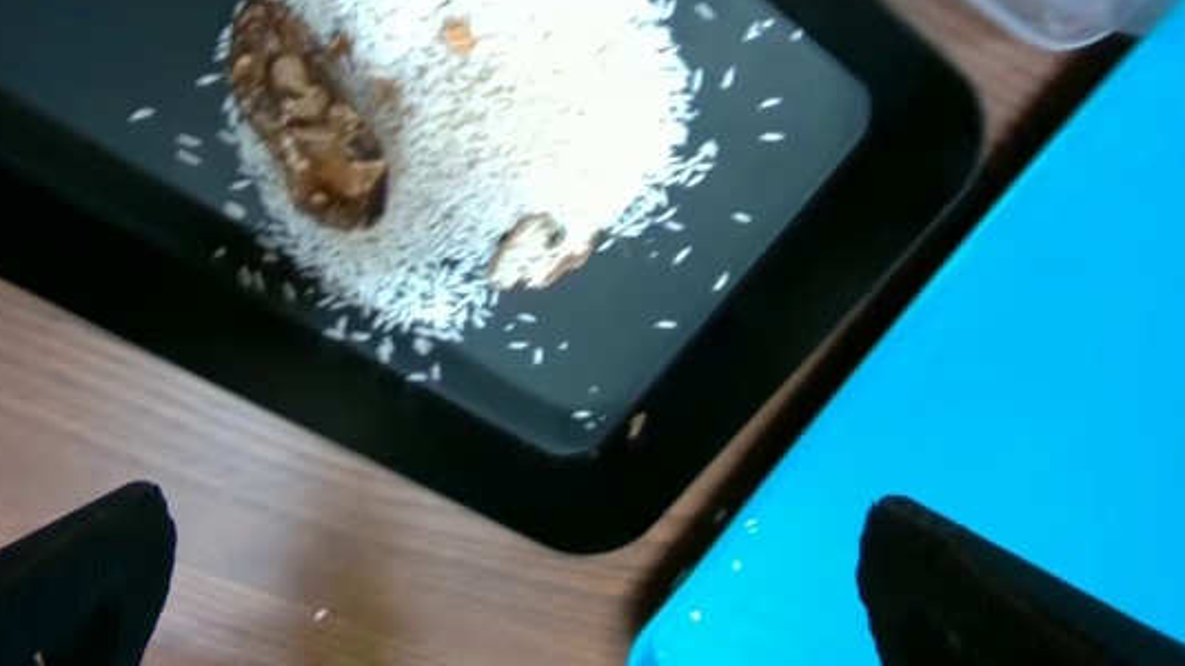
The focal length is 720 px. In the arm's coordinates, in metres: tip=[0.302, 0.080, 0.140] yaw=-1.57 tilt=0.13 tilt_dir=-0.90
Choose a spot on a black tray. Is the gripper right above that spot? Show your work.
Black tray: pixel (61, 212)
Spot straight below the gripper: (471, 210)
Gap right in the picture ≈ -0.122 m
Gap up in the picture ≈ 0.001 m
Picture right, in the arm's axes = (cos(yaw), sin(yaw)) = (cos(-1.57), sin(-1.57)) = (0.001, -1.000)
Picture up, in the arm's axes = (-sin(yaw), cos(yaw)) = (1.000, 0.001)
Move = gap right × picture right + gap up × picture up = -0.122 × (0.001, -1.000) + 0.001 × (1.000, 0.001) = (0.001, 0.122) m
Goal = tip + move = (0.302, 0.080) + (0.001, 0.122) = (0.303, 0.202) m
Distance to move = √(0.001² + 0.122²) = 0.122 m
Lined up (within 0.02 m)? 0.122 ≥ 0.02, so no
